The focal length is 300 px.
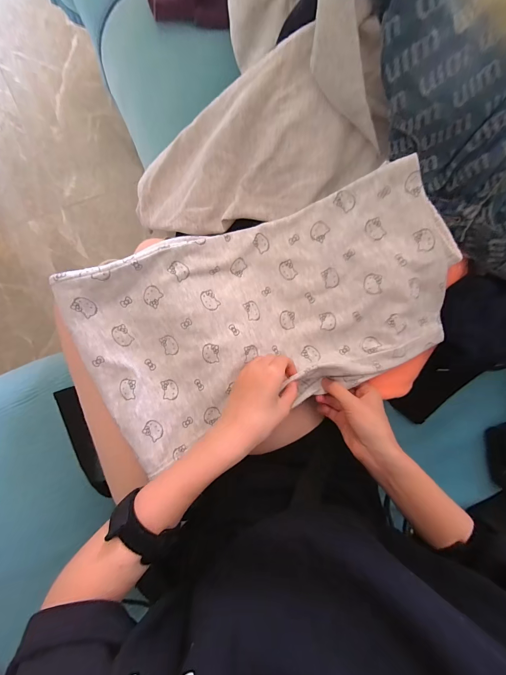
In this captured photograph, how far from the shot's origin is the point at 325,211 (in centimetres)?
36.6

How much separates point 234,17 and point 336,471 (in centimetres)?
57.8

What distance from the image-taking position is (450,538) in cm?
30.5

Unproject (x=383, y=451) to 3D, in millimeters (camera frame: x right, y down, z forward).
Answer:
(143, 125, 328)

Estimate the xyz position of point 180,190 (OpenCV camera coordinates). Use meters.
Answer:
(-0.110, -0.221, 0.455)

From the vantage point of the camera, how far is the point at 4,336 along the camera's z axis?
2.583ft

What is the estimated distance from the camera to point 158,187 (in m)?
0.480

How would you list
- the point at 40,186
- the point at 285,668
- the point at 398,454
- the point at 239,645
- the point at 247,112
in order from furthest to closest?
the point at 40,186 > the point at 247,112 > the point at 398,454 > the point at 239,645 > the point at 285,668

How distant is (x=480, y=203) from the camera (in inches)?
13.74

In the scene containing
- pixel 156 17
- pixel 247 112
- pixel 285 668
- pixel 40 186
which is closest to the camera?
pixel 285 668

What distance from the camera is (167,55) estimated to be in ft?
1.496

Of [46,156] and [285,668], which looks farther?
[46,156]

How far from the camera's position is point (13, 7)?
802 millimetres

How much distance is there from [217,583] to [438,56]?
1.720 ft

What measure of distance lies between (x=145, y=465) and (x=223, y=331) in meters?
0.180

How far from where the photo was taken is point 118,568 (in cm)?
25.4

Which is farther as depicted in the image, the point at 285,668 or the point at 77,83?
the point at 77,83

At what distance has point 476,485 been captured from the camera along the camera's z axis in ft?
1.714

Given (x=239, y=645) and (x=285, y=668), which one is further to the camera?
(x=239, y=645)

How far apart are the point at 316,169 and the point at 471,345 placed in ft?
0.988

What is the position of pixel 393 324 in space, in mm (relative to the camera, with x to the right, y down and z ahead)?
(168, -15, 362)

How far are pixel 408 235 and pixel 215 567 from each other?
15.96 inches
